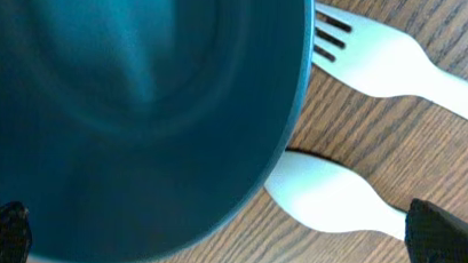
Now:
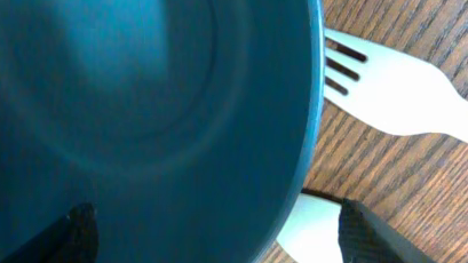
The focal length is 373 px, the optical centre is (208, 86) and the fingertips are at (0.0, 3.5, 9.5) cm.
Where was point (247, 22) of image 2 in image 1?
out of view
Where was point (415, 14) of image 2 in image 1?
out of view
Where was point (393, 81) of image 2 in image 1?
[375, 50]
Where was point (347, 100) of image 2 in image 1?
[334, 66]
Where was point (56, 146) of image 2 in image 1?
[71, 112]
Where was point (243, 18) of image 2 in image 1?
out of view
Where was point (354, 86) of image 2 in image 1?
[341, 54]
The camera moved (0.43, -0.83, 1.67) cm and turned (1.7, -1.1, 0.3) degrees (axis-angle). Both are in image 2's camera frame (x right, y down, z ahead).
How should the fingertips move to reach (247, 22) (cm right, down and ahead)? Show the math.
In image 1: out of view, so can't triangulate
Depth ≈ 12.2 cm
Right of the camera = (x - centre x) · depth / focal length = (247 - 208) · 12.2 / 373 = 1.3 cm
Down from the camera = (y - centre y) · depth / focal length = (22 - 86) · 12.2 / 373 = -2.1 cm
From the fingertips = (right, down, depth) - fingertips = (1.3, -2.1, 12.2) - (0.0, 3.5, 9.5) = (1.3, -5.6, 2.7) cm
Between the fingers? no
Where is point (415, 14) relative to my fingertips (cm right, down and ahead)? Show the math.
In image 1: out of view, so can't triangulate
Depth ≈ 11.8 cm
Right of the camera = (x - centre x) · depth / focal length = (415 - 208) · 11.8 / 373 = 6.5 cm
Down from the camera = (y - centre y) · depth / focal length = (14 - 86) · 11.8 / 373 = -2.3 cm
From the fingertips = (right, down, depth) - fingertips = (6.5, -2.3, 11.8) - (0.0, 3.5, 9.5) = (6.5, -5.8, 2.3) cm
Between the fingers? no
